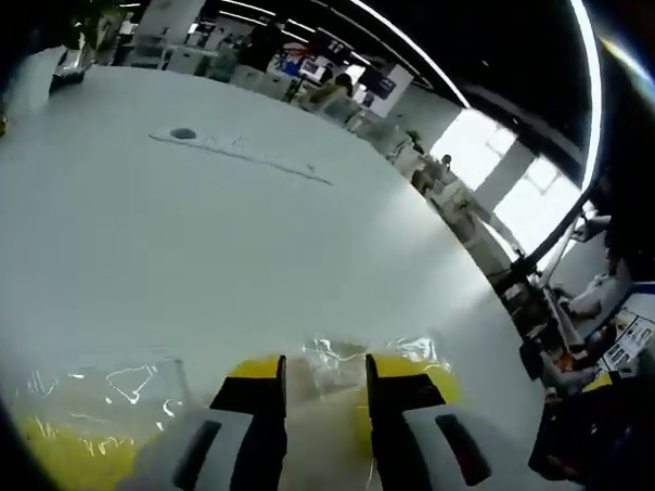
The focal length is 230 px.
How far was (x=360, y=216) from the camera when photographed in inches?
13.20

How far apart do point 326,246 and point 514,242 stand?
4.505 m

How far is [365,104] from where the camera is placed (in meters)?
3.112

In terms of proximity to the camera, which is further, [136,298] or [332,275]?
[332,275]

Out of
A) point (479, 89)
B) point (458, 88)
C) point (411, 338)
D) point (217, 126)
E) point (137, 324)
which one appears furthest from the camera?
point (458, 88)

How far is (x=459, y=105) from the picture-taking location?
412.8cm

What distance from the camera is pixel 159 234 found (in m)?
0.141

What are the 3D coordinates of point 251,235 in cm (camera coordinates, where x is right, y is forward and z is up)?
(-6.7, 19.3, 0.9)

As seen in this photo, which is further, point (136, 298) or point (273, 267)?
point (273, 267)

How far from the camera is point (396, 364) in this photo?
0.087 meters

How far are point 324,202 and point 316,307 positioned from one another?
17.1 cm

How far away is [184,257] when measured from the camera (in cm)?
14.2

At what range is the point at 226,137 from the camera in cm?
30.5

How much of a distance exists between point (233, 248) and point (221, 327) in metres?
0.069

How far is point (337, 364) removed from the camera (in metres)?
0.147

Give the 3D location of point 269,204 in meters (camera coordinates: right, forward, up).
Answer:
(-0.062, 0.240, 0.045)

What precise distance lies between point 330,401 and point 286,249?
13.2 cm

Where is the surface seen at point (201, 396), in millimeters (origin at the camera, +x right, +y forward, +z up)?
(-67, 89, -80)

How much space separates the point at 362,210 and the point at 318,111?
2233 mm

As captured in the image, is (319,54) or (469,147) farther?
(469,147)

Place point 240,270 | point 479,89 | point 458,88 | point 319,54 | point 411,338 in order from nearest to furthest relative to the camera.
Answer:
point 240,270
point 411,338
point 319,54
point 479,89
point 458,88

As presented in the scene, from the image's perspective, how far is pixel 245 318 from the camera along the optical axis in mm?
138

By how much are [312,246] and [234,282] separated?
94mm
